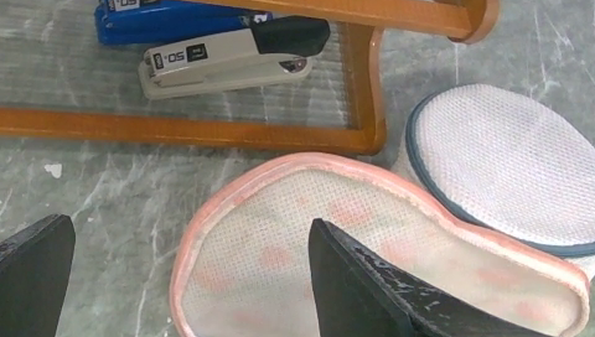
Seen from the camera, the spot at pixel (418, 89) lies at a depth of 555 millimetres.
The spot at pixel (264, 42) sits 411 millimetres from the camera.
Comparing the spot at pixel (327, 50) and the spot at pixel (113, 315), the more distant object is the spot at pixel (327, 50).
